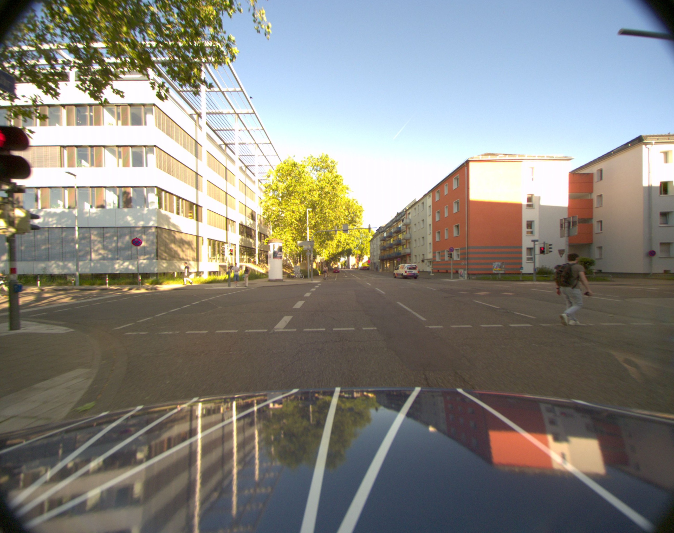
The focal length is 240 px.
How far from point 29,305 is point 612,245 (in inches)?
1711

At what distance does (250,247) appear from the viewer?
45752mm

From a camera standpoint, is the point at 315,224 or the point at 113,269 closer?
the point at 113,269

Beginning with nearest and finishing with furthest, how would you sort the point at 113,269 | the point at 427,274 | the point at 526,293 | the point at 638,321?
the point at 638,321 → the point at 526,293 → the point at 113,269 → the point at 427,274

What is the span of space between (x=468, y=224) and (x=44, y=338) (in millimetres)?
28739

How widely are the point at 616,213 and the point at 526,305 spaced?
25.9m

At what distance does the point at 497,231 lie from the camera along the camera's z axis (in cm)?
2426

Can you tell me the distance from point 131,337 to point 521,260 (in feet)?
99.4

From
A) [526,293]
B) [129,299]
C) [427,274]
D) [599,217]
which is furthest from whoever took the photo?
[427,274]

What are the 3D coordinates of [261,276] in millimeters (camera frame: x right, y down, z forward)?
(-9437, 933, 28952)

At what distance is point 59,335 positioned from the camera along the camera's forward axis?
232 inches

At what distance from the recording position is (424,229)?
37330mm

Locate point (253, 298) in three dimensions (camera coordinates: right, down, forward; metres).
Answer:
(-4.24, 1.43, 11.77)

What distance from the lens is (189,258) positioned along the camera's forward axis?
26.6m

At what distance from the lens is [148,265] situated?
856 inches

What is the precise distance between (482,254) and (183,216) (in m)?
32.1

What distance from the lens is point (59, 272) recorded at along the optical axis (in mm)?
21833

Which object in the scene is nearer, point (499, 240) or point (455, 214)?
point (499, 240)

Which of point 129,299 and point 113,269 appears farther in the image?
point 113,269

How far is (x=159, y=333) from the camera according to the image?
6.10 metres

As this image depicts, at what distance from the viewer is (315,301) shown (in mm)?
10531

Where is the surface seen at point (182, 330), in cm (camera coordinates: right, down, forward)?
(-413, 162, 626)

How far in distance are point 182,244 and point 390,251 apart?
4853cm
